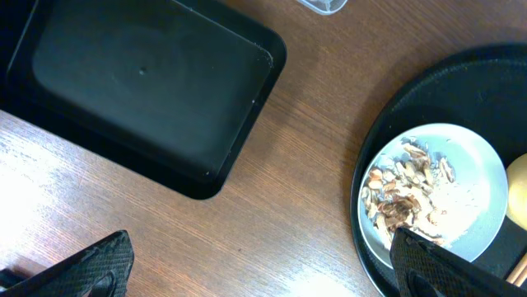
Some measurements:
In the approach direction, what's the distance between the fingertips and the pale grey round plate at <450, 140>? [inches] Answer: About 8.8 in, forward only.
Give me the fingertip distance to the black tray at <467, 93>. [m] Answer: The fingertips are 0.355 m from the black tray at <467, 93>.
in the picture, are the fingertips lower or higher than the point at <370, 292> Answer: In the picture, the fingertips appear higher than the point at <370, 292>.
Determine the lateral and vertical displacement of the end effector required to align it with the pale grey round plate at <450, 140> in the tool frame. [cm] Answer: The in-plane displacement from the gripper axis to the pale grey round plate at <450, 140> amounts to 22.7 cm to the right and 6.0 cm down.
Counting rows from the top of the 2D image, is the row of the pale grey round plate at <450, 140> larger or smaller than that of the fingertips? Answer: The row number is smaller for the pale grey round plate at <450, 140>.
